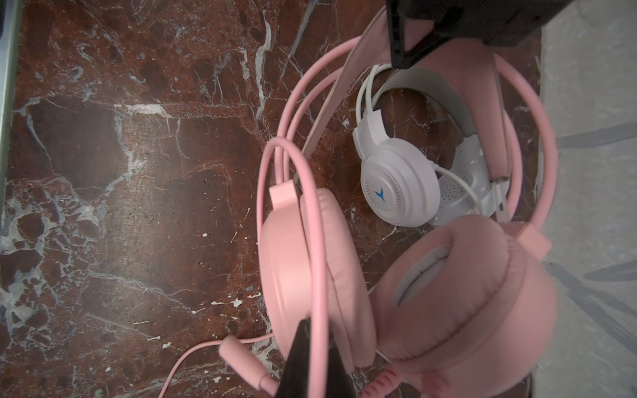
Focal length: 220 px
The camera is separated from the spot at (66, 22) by 9 inches.
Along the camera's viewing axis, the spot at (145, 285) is 9 inches out.
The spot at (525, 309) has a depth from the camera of 4 inches.
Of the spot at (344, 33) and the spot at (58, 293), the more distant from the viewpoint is the spot at (344, 33).
